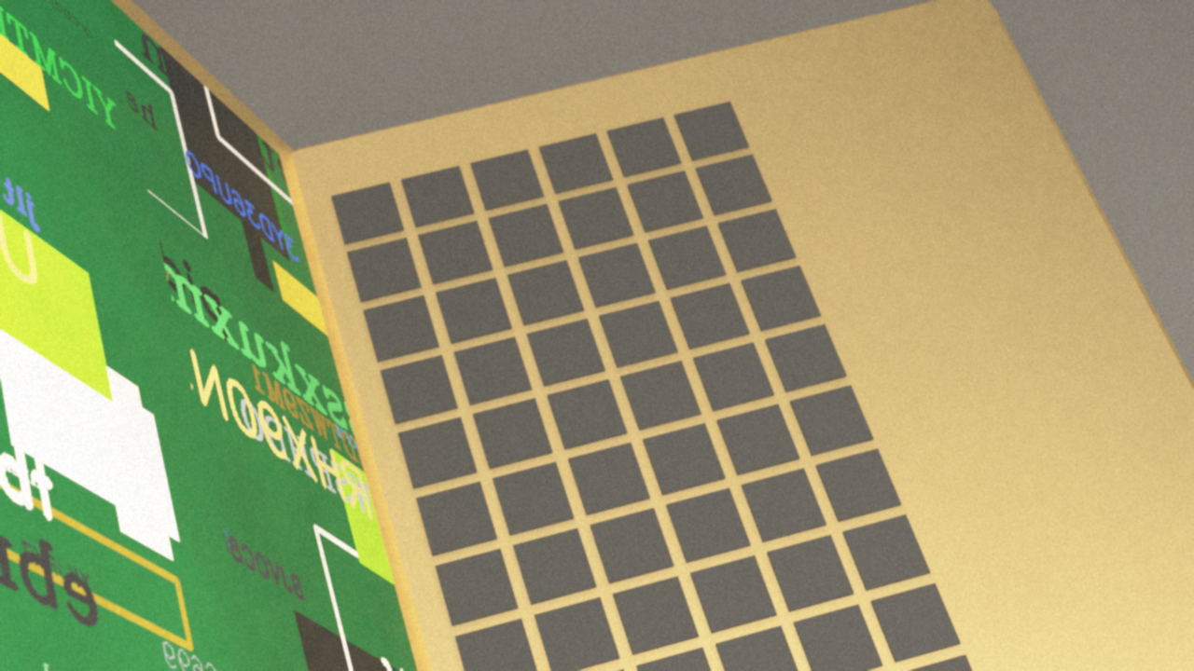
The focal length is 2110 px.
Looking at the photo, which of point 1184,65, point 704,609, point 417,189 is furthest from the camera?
point 1184,65

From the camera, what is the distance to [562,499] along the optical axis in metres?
0.507

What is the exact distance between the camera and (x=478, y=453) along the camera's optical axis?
51.6 centimetres

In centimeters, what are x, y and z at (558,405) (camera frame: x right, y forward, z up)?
(-1.0, 52.2, -1.7)

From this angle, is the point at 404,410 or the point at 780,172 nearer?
the point at 404,410

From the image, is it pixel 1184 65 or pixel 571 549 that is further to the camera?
pixel 1184 65

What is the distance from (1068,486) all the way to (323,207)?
204 millimetres

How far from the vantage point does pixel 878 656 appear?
484 millimetres

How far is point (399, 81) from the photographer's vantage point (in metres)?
0.596

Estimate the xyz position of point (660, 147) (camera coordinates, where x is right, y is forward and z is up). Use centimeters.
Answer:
(1.7, 56.6, 5.0)

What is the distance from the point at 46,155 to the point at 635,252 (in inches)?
6.89

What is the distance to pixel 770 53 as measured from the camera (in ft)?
1.918

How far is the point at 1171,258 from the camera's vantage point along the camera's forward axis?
0.560m

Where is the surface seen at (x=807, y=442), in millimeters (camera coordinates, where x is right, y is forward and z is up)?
(51, 515, -26)

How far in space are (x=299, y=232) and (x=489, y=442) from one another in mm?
77

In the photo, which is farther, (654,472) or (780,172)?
(780,172)

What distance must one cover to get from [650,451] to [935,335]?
8.0 cm

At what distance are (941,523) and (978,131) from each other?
0.121 m

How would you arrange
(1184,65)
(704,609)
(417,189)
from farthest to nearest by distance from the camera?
(1184,65) > (417,189) > (704,609)

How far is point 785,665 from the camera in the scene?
1.583 feet

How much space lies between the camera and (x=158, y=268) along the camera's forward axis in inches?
17.52

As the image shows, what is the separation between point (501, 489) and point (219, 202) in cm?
9.6

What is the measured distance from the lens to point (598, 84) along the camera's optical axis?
579 millimetres
